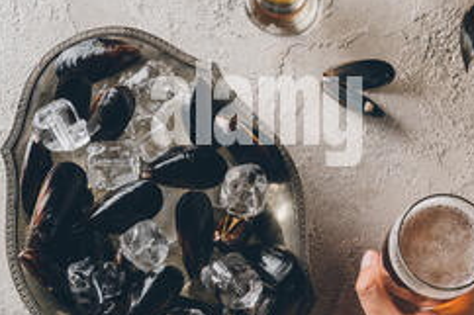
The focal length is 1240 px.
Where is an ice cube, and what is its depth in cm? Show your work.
Position in the image: (234, 282)
Edge pixels: (206, 265), (259, 300)
Span in pixels = sqrt((259 - 206)^2 + (300 - 265)^2) = 64 px
Physical span: about 5.0 cm
Distance from the camera = focal length * physical span / span in pixels = 1240 * 5.0 / 64 = 96.9 cm
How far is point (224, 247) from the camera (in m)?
0.994
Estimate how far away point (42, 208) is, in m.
0.971
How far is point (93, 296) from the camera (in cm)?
96.8
